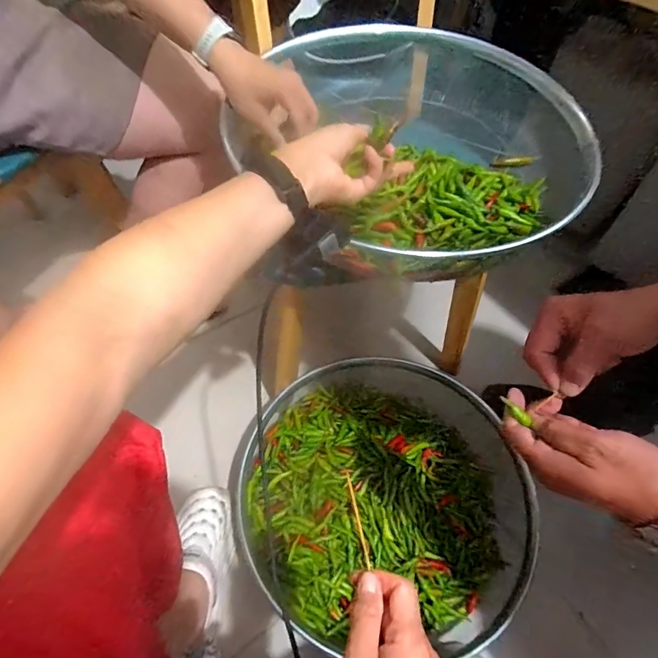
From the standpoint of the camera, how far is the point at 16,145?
0.69 meters

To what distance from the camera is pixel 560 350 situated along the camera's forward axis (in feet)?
1.32

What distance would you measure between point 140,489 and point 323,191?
36.8 centimetres

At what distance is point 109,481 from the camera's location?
0.44 metres

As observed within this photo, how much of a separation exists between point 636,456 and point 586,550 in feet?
1.83

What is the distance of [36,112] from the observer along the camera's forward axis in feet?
2.21

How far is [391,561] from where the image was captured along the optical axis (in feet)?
2.29

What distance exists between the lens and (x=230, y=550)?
761 mm

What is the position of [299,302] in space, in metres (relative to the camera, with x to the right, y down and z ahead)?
(-0.072, -0.067, 1.068)

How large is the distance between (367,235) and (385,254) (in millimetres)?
48

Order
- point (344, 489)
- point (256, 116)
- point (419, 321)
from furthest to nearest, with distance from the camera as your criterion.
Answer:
point (419, 321) → point (344, 489) → point (256, 116)

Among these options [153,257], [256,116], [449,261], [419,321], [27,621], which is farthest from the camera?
[419,321]

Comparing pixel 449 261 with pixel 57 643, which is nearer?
pixel 57 643

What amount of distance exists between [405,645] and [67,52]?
0.86m

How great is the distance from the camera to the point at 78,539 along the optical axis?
41.6 centimetres

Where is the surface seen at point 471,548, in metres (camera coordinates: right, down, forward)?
(0.249, 0.384, 0.756)

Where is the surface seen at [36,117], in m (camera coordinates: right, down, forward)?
(-0.458, -0.331, 0.676)

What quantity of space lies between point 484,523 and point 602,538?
0.647 feet

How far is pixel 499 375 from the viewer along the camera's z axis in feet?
3.29

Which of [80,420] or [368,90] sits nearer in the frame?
[80,420]

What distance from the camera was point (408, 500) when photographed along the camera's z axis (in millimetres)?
756

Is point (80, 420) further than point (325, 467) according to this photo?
No

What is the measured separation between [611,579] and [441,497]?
306 mm
